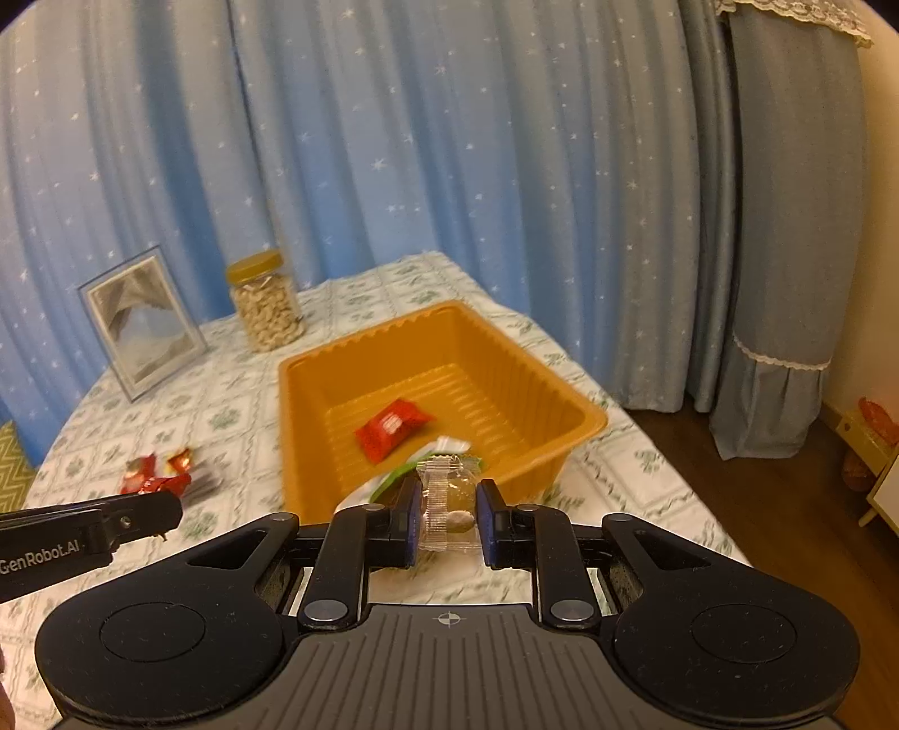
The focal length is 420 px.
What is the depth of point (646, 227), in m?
1.065
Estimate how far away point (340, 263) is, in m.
0.917
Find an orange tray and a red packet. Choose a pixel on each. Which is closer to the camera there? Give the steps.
Orange tray: at (584, 418), depth ≈ 26.7 cm
Red packet: at (390, 427), depth ≈ 36.8 cm
Compare the depths: 26.7 < 36.8
Closer: orange tray
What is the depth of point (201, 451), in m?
0.426
